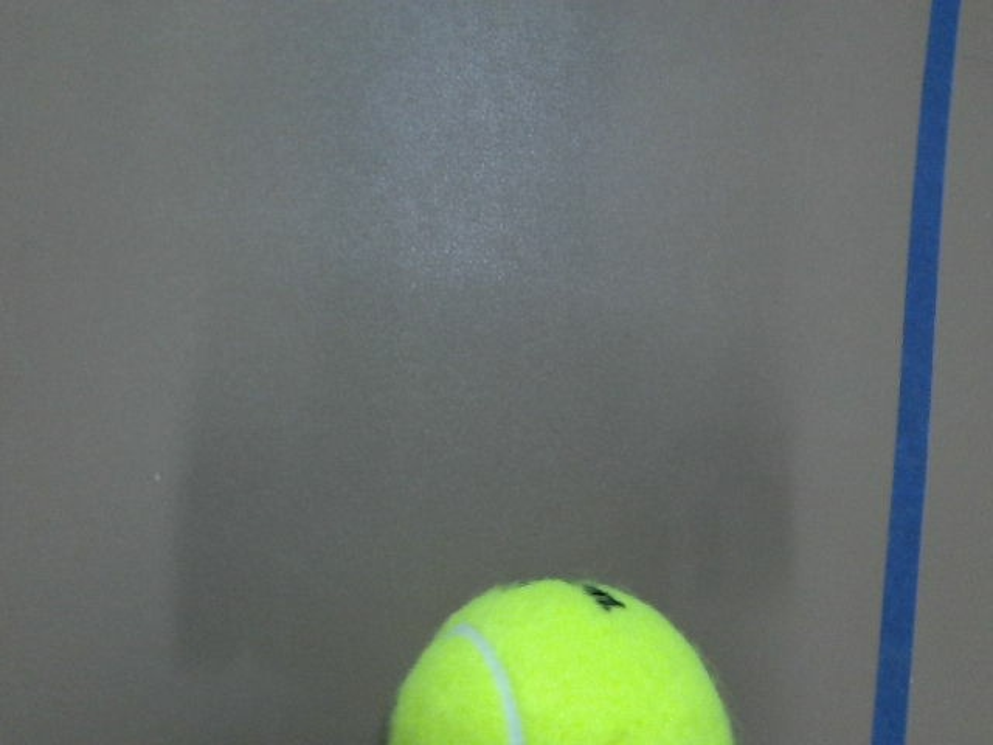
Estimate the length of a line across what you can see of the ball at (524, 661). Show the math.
Physical size ≈ 5.8 cm
Edge pixels: (416, 661), (702, 661)
Apparent size = 702 − 416 = 286 px
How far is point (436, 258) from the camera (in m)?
0.197
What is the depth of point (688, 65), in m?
0.215
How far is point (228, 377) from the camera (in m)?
0.185
